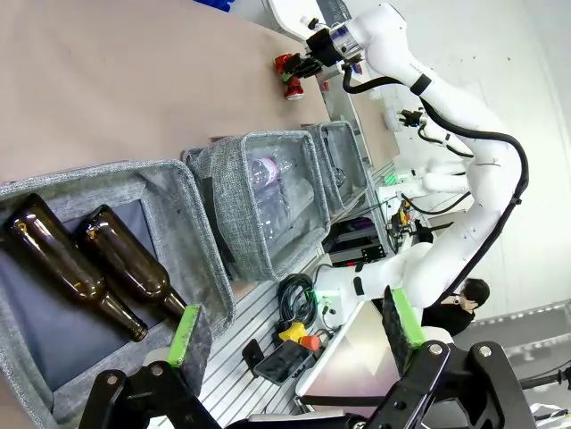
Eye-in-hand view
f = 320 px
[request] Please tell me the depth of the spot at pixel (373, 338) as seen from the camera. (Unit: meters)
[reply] 1.133 meters
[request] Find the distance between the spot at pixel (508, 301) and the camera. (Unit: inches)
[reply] 124.5 inches
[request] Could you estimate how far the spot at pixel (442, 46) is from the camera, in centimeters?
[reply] 277.8 centimeters
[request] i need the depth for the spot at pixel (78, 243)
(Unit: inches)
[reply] 11.8 inches
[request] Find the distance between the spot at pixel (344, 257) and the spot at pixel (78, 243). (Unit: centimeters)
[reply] 195.7 centimeters
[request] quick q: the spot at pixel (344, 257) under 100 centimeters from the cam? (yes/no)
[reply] no
